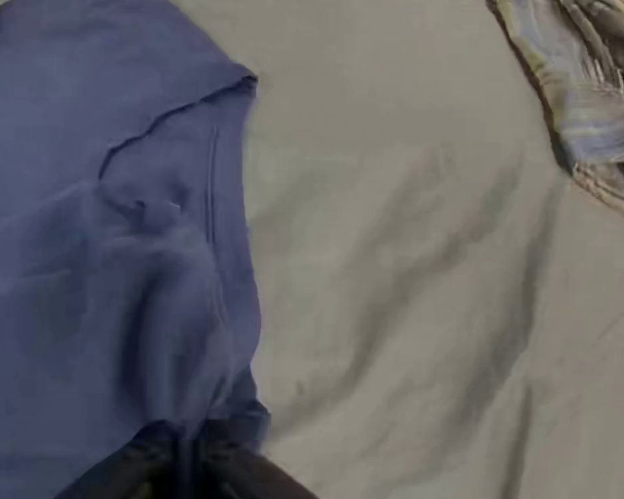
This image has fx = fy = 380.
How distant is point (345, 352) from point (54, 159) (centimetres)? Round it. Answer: roughly 18cm
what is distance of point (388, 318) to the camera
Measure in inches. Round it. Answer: Roughly 6in.
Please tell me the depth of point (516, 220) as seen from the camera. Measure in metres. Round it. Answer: It's 0.20m away.
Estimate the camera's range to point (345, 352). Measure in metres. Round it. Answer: Roughly 0.15m.
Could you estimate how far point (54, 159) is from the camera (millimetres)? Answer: About 170mm.
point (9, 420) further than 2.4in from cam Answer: yes
